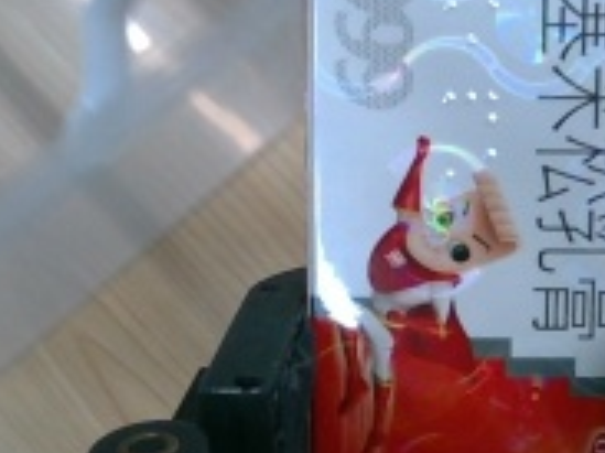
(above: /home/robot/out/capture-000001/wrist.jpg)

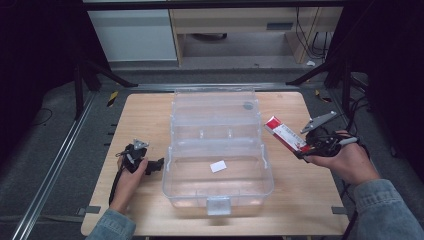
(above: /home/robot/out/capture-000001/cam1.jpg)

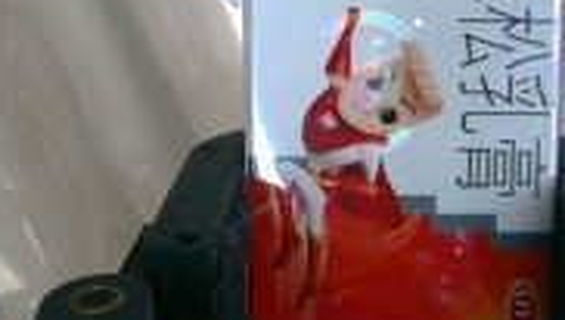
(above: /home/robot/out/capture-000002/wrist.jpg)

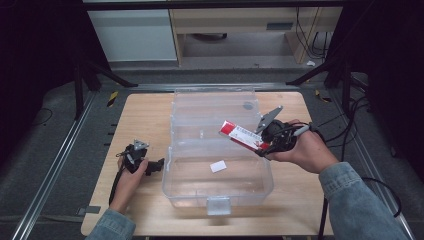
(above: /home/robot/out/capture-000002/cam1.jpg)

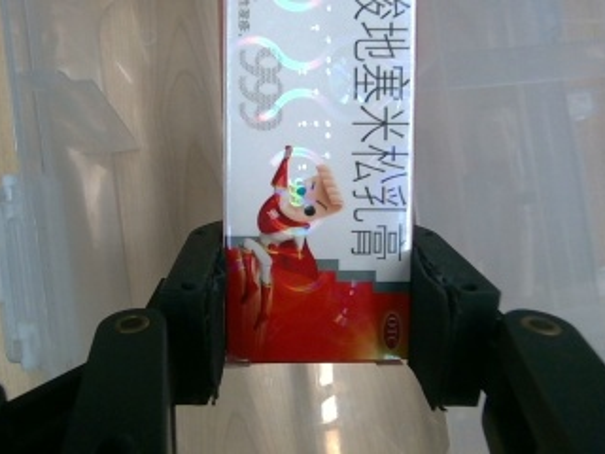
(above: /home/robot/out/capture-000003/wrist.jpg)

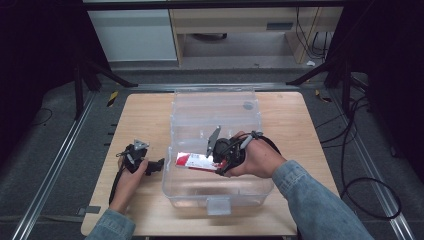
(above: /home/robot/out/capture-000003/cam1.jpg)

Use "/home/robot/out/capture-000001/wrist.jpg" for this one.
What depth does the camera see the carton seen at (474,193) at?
3.4 in
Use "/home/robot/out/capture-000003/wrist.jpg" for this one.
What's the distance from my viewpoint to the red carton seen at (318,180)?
3.5 in
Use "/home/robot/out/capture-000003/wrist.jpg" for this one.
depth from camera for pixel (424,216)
10.2 in
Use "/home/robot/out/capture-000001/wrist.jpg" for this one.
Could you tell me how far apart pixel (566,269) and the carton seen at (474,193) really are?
0.6 in
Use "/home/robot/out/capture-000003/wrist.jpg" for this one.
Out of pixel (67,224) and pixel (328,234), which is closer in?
Pixel (328,234)
